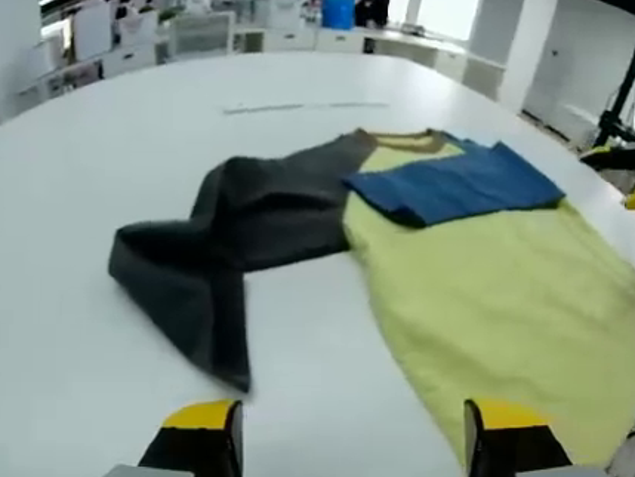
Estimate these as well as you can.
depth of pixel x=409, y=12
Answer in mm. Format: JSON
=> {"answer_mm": 4498}
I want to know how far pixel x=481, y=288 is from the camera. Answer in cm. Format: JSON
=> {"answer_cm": 21.2}
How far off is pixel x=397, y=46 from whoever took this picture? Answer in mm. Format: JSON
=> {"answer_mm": 2858}
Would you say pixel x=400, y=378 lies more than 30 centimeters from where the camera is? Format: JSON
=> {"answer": false}
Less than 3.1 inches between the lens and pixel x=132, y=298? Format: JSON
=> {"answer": false}
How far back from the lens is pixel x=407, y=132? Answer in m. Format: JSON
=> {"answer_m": 0.434}
